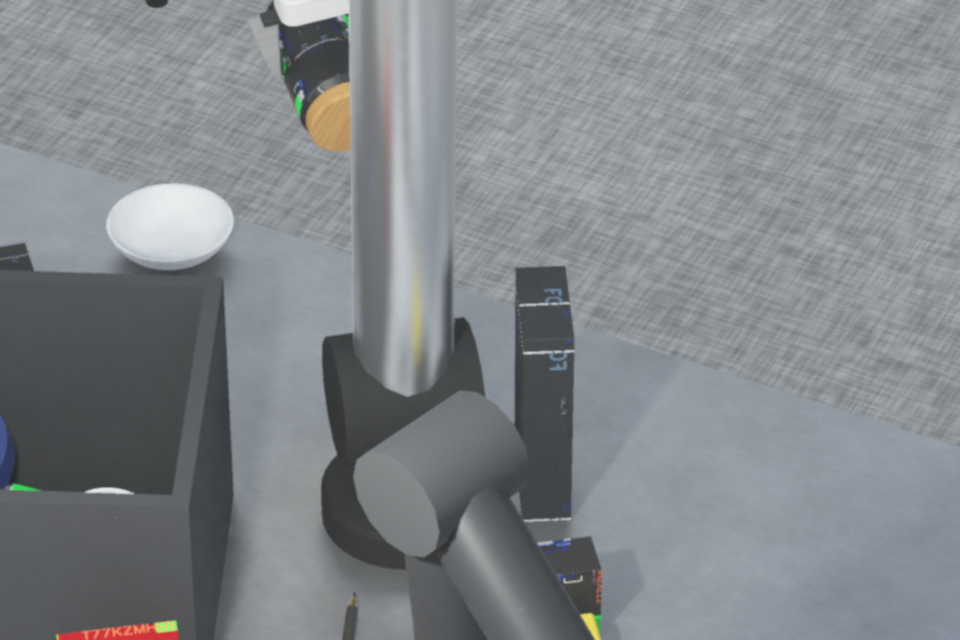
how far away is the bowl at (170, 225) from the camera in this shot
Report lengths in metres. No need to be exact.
3.6
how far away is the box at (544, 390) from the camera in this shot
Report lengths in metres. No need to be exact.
3.2
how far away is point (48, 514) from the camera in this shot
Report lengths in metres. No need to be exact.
3.0
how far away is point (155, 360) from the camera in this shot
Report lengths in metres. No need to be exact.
3.2
